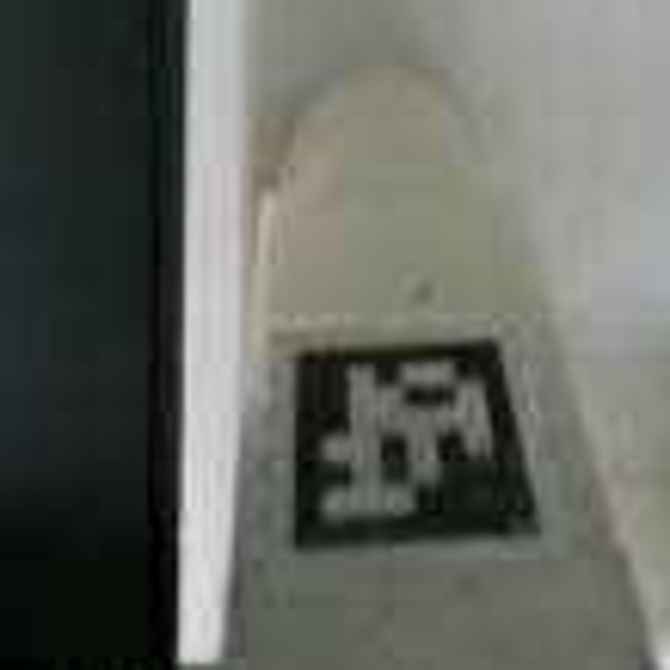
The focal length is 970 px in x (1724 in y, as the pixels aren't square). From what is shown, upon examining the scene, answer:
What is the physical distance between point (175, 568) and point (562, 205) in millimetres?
71

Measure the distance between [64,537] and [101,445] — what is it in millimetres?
12

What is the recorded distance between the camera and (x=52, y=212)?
147mm

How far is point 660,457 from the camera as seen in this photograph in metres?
0.156

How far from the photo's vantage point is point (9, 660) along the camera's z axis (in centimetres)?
16.5

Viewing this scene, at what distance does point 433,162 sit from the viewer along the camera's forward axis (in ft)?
0.452

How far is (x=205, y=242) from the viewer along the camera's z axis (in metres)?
0.117

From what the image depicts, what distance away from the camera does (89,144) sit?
0.144 metres

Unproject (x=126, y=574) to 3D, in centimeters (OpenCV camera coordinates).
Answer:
(-3.4, 2.2, 16.2)

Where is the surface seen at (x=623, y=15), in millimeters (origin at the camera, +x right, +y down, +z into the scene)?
(42, -26, 138)

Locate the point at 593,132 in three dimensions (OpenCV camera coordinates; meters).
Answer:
(0.038, -0.017, 0.143)

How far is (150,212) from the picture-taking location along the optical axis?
0.147m

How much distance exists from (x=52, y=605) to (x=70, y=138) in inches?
1.82

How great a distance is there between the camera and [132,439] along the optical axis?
0.156 meters

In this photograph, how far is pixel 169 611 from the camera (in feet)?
0.537
